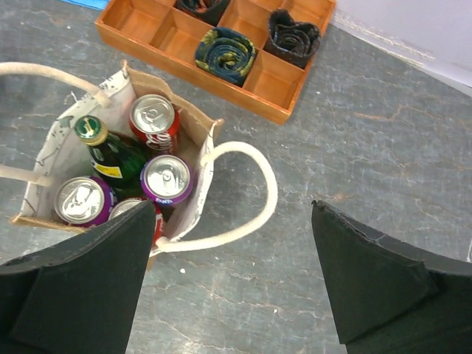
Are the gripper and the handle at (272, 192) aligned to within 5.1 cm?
No
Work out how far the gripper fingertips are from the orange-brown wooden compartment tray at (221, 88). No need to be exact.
approx 14 in
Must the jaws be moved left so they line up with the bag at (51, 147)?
Yes
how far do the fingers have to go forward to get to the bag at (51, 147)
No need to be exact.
Looks like 5 in.
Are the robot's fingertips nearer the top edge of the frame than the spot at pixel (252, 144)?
No.
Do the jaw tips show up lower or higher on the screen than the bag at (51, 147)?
In the photo, the jaw tips appear lower than the bag at (51, 147).
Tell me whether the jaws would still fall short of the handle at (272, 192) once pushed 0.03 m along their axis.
Yes
